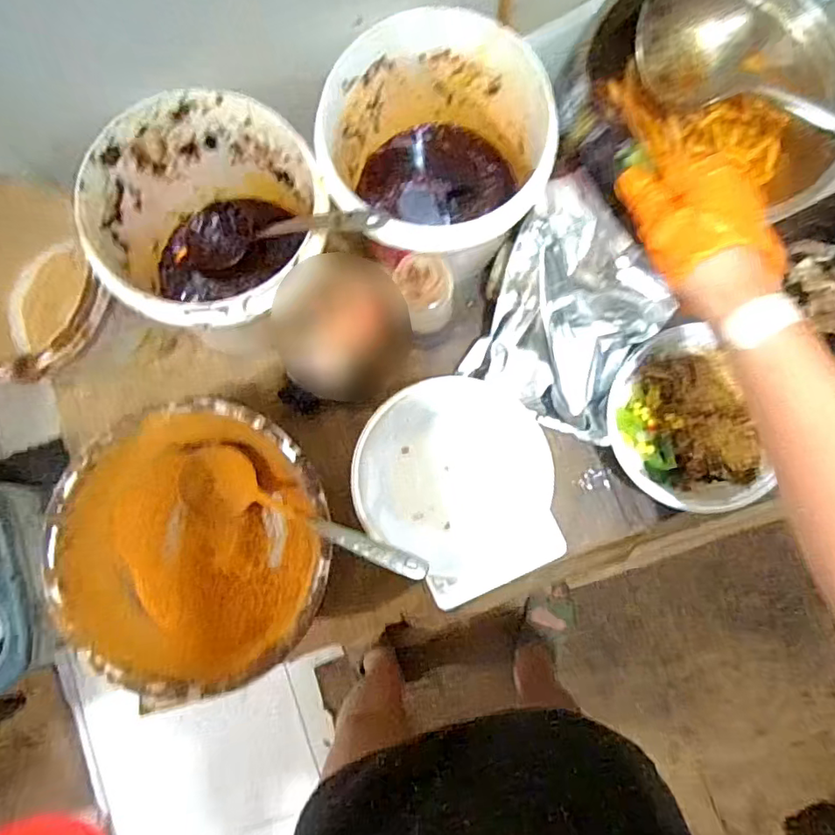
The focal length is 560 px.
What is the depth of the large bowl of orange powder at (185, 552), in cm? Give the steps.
Endpoints: (191, 398), (191, 699)
Real size ≈ 28.2 cm
Apparent size = 699 − 398 = 301 px
Distance from the camera = focal length × real size / apparent size = 560 × 28.2 / 301 = 52.5 cm
